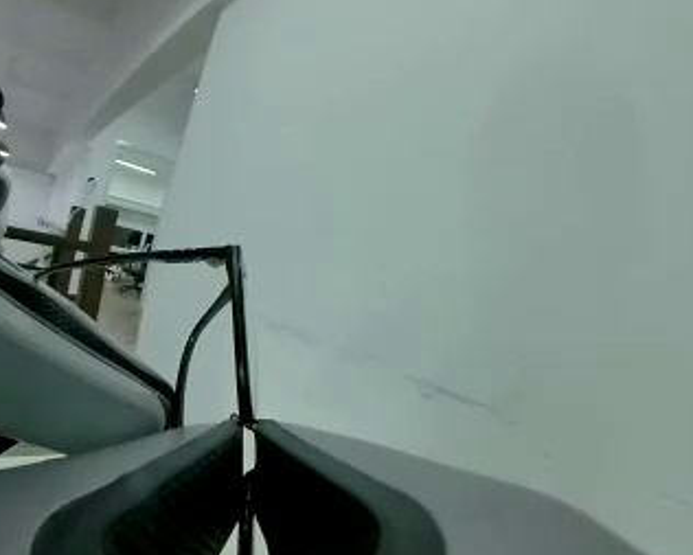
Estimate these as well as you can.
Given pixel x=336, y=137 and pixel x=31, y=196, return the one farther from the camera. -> Pixel x=31, y=196
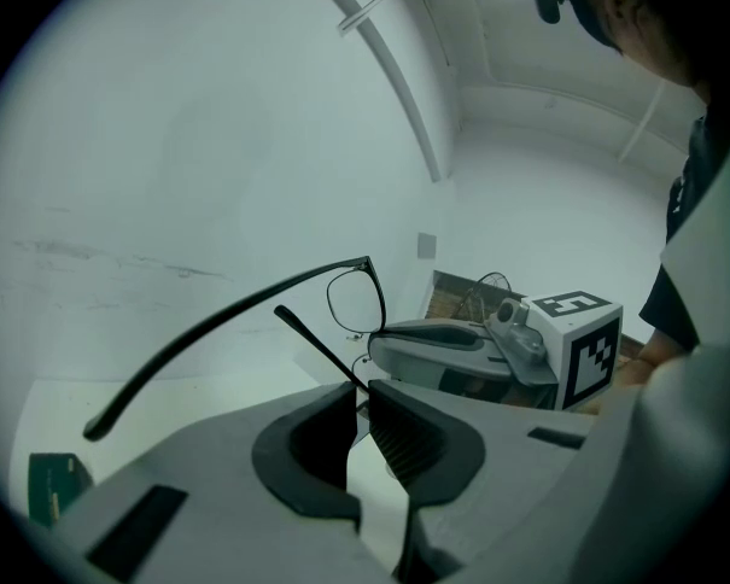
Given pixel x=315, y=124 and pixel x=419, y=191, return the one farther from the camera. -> Pixel x=419, y=191
